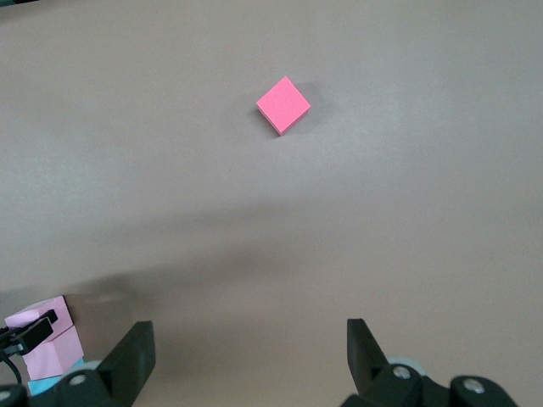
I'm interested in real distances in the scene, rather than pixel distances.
I'd like to know the distance between the point at (291, 367) and the point at (44, 131).
62cm

is the point at (99, 303) further away than 80cm from cam
Write 1 for yes and 0 for no.
0

Give me the depth of the point at (502, 57).
52cm

